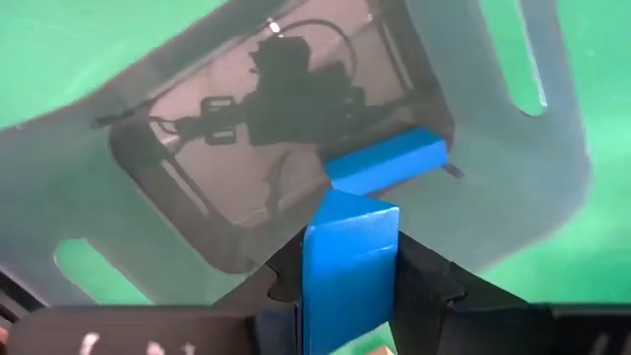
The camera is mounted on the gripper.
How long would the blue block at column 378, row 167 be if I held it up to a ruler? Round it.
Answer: 0.07 m
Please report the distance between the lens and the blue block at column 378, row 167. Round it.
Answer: 0.18 m
